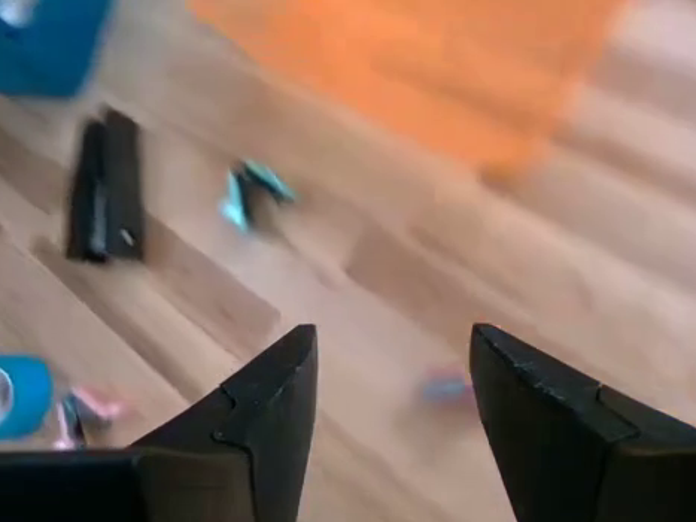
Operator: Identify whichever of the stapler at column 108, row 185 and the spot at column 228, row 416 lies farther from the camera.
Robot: The stapler at column 108, row 185.
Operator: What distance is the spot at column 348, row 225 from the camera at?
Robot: 32.2 centimeters.
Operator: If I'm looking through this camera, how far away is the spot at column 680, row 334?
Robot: 24.9 centimeters.
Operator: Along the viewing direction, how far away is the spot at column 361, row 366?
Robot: 30.0 centimeters.
